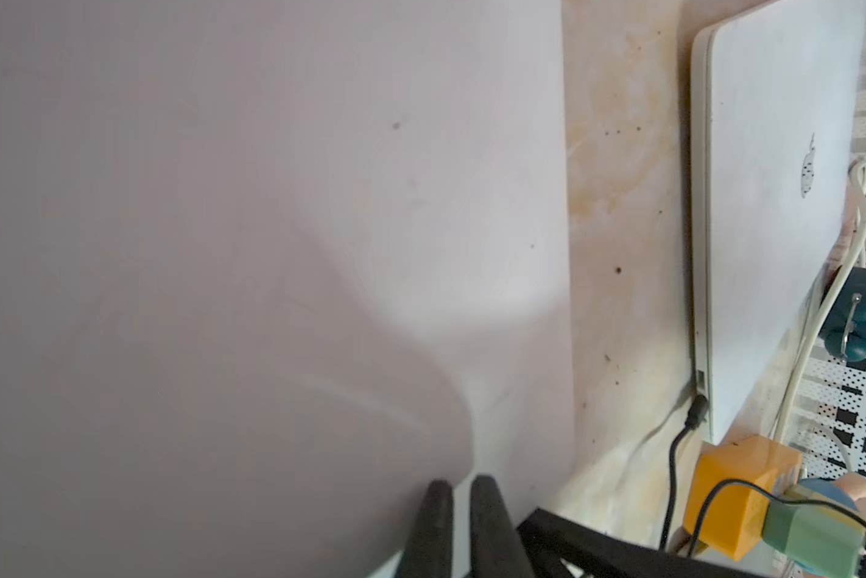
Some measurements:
How far forward is the laptop lid @ (768, 174), measured from the fingertips along where the gripper points?
About 15.2cm.

Please report the up or down distance, in the wrist camera image, between the gripper's pointing line and the laptop lid @ (768, 174).
3.1cm up.

If I wanted my jaws lined up with the laptop lid @ (768, 174), how far would I slide sideways?
16.7cm right.

